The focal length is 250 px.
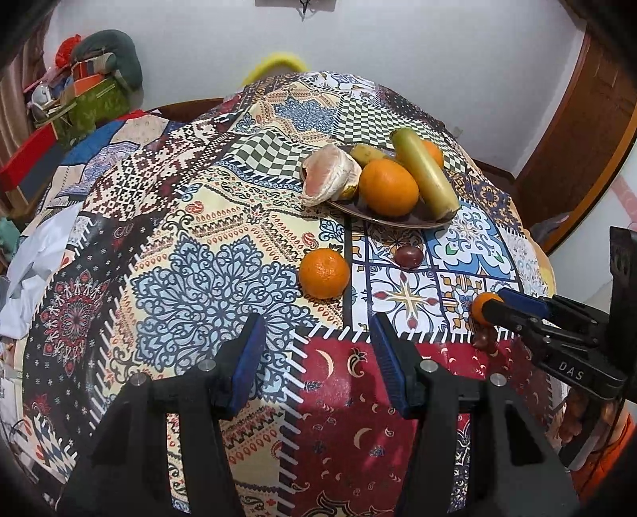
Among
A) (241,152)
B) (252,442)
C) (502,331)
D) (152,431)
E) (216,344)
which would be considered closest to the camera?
(152,431)

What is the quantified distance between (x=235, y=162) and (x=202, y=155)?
0.061 metres

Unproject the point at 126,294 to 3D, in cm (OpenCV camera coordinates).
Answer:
(-13.9, 2.7, 13.4)

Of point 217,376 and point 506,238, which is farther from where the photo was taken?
point 506,238

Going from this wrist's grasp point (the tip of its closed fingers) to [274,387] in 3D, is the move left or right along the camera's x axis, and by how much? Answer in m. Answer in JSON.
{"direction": "left", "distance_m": 0.027}

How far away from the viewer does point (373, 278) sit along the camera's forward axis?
0.659 ft

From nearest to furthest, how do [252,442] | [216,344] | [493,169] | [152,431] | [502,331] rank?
[152,431], [252,442], [216,344], [502,331], [493,169]

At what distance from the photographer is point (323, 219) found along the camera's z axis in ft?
0.760

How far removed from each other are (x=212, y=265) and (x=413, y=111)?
2.008 feet

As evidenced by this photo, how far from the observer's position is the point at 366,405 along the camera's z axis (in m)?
0.130

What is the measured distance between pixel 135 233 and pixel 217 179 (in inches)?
3.96

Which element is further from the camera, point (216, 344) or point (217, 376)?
point (216, 344)

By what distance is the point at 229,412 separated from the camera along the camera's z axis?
0.061 m

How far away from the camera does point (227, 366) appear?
0.247ft

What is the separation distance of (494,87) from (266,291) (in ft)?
6.429

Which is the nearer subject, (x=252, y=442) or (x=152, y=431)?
(x=152, y=431)

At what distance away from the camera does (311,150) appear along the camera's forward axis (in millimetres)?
333

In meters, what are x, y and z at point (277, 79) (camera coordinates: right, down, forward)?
(-0.108, -0.458, 0.506)

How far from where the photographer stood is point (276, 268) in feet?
0.627

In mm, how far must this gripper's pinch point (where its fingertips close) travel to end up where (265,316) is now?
50

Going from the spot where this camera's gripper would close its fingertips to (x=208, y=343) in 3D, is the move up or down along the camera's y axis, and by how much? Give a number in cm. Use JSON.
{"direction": "down", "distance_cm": 2.0}

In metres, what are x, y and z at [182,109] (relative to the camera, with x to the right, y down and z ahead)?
(-0.495, -0.534, 0.664)

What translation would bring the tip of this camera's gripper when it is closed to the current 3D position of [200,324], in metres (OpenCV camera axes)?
(-0.078, 0.009, 0.012)

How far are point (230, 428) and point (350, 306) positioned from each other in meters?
0.122

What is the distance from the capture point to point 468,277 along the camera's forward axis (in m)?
0.212

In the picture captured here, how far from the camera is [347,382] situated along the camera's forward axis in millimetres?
139

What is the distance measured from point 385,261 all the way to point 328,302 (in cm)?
6.8
